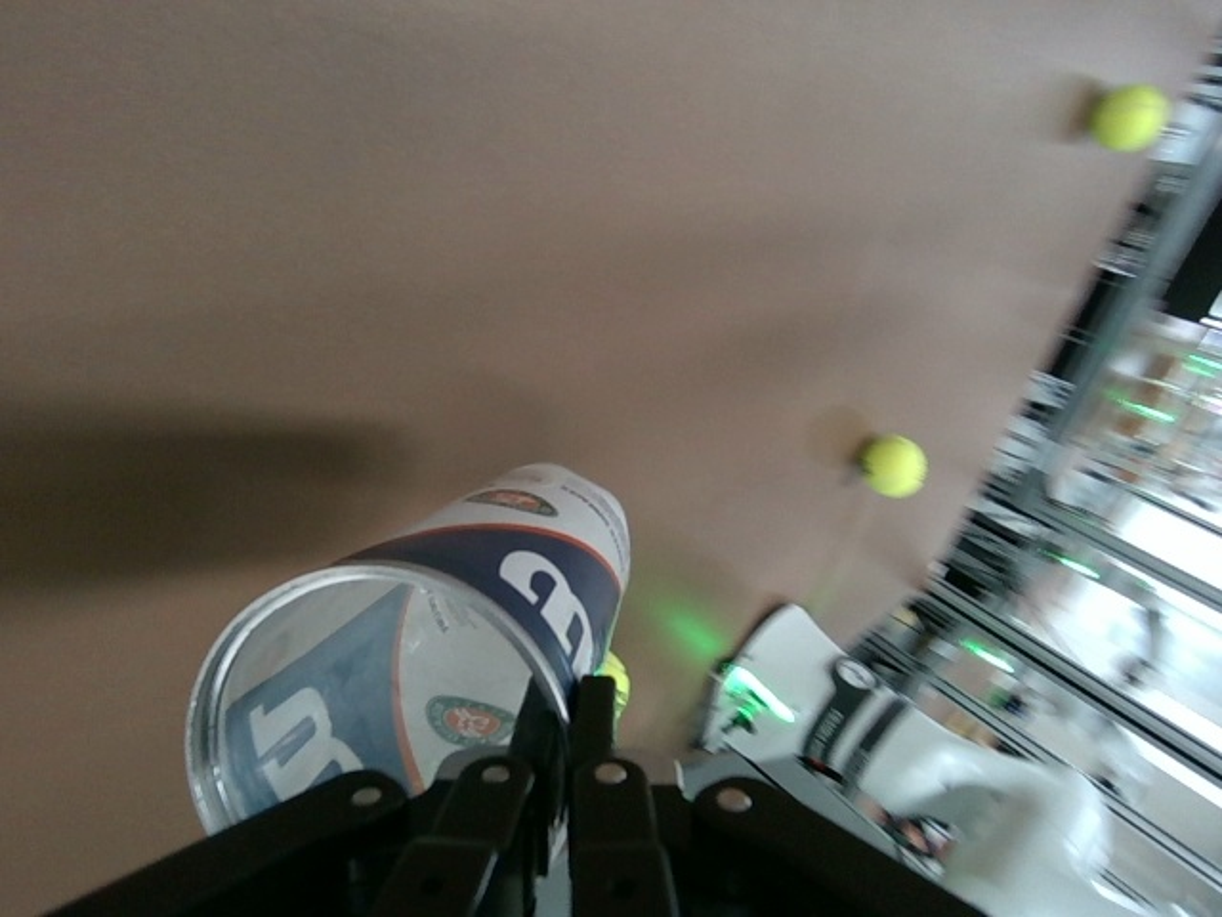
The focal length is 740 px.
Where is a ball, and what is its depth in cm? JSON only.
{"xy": [1131, 115], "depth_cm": 79.5}
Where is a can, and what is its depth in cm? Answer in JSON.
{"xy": [396, 658], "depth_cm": 20.7}
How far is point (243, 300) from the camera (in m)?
0.285
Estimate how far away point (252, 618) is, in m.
0.158
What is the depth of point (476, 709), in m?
0.210
